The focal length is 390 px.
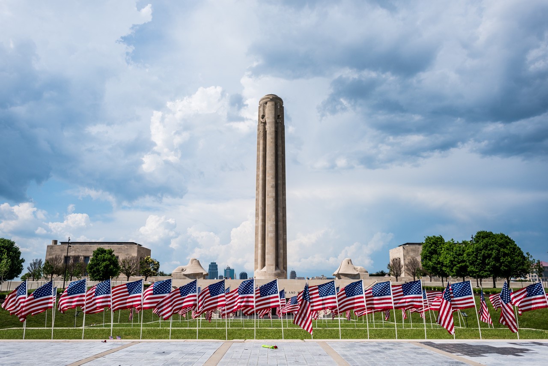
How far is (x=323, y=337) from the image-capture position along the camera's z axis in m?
23.2

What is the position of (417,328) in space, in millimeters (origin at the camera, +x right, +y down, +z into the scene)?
(11677, 11781, 31531)

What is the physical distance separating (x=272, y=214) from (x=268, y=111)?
1816 cm

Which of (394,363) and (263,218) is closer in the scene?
(394,363)

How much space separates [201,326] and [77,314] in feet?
57.0

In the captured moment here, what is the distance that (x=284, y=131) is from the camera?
6856 centimetres

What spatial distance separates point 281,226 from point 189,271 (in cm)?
1764

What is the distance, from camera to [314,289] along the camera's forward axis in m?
23.2

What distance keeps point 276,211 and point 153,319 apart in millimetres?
25382

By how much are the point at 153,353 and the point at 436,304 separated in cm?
2298

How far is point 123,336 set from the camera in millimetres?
24266

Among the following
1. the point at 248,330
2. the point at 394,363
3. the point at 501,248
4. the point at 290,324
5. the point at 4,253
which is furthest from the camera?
the point at 4,253

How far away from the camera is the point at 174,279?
62.8m

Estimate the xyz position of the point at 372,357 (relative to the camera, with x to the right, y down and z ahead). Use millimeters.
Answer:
(3915, 6934, 15453)

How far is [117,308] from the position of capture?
2384 cm

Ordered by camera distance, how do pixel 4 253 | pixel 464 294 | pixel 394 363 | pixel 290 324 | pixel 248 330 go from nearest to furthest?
pixel 394 363 < pixel 464 294 < pixel 248 330 < pixel 290 324 < pixel 4 253

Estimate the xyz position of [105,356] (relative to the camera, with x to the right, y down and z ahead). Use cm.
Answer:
(-683, 702, 1568)

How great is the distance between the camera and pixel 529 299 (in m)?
23.5

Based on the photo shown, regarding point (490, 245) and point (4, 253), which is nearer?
point (490, 245)

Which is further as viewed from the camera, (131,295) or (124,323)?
(124,323)

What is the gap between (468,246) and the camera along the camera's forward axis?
6856cm

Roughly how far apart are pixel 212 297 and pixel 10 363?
10.9m

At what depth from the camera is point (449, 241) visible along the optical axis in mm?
72875
